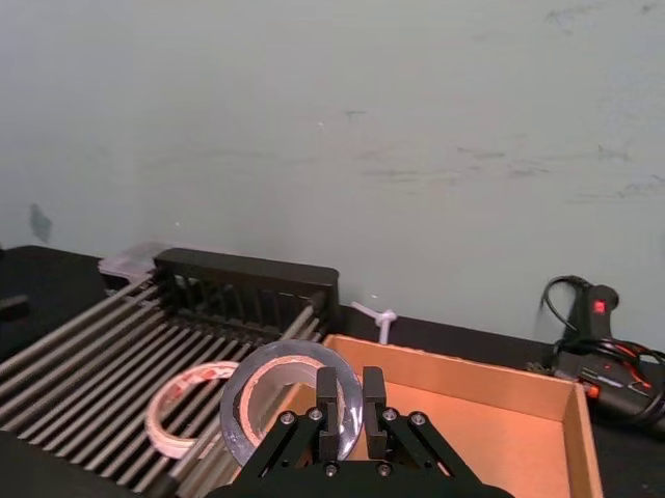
range the spot at pixel 194,363 to the spot at pixel 203,37 (cm): 34
distance camera to the spot at pixel 194,363 (cm): 40
the spot at pixel 151,19 or the spot at pixel 25,157 farther away: spot at pixel 25,157
the spot at pixel 556,430 depth value (cm): 31
range the spot at pixel 151,19 to the spot at pixel 25,157 (cm): 40
the spot at pixel 186,161 camera range (cm): 52
the spot at pixel 231,367 distance from lens (cm): 37
